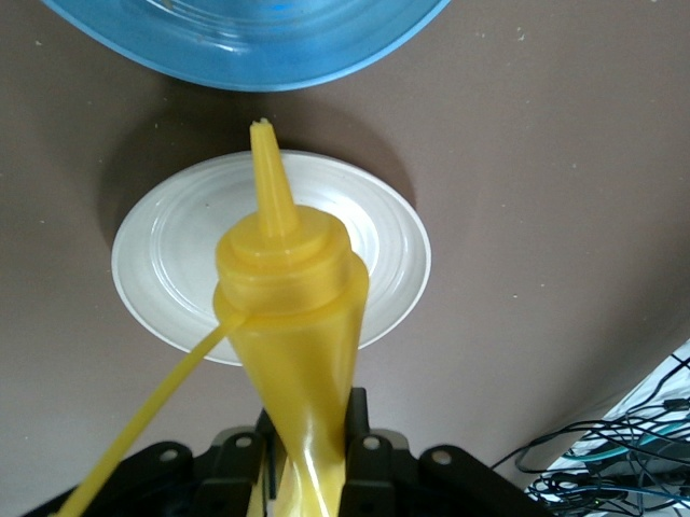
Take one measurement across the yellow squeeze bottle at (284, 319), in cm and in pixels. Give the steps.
Real size ≈ 3.9 cm
Edge pixels: (214, 311), (359, 328)
Apparent size = √((359 − 214)² + (328 − 311)²) = 146 px
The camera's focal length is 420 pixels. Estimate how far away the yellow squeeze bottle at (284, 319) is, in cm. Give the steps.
Distance = focal length × real size ÷ apparent size = 420 × 3.9 ÷ 146 = 11.2 cm
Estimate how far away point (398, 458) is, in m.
0.115
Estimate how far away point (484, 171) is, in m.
0.265
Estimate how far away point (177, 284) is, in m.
0.288
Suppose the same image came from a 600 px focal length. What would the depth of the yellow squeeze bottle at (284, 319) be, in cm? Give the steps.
Distance = focal length × real size ÷ apparent size = 600 × 3.9 ÷ 146 = 16.0 cm
